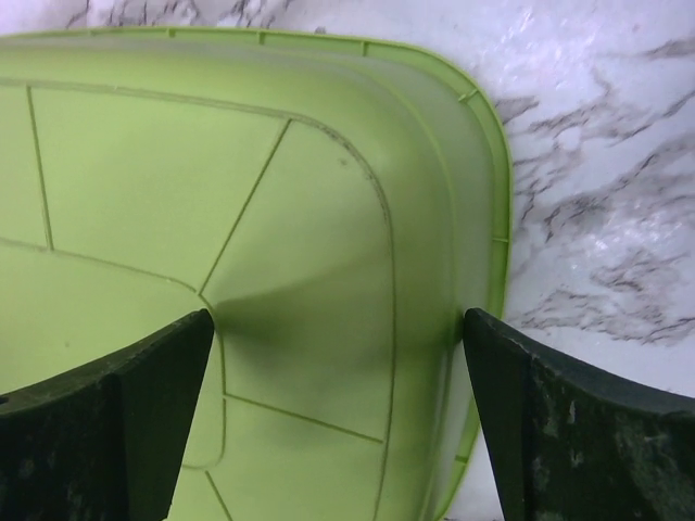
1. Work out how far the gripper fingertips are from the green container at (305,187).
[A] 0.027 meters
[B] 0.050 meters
B
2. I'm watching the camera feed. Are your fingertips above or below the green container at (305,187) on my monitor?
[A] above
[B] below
B
